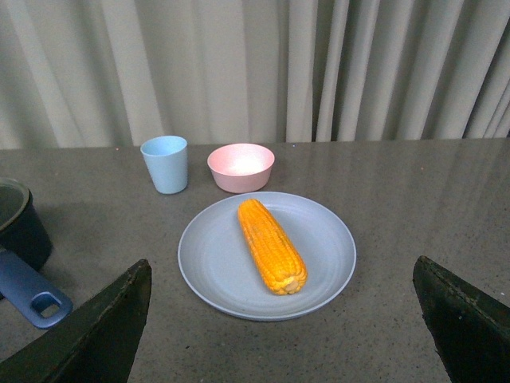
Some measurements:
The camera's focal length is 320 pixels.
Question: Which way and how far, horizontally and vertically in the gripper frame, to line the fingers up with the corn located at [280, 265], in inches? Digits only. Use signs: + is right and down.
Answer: [+0.8, +6.8]

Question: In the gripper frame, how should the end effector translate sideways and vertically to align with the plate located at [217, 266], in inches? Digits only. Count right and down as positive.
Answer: [-2.2, +8.2]

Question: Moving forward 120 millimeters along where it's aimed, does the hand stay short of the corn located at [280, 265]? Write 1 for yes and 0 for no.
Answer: 1

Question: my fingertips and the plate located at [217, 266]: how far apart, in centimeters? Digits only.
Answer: 31.3

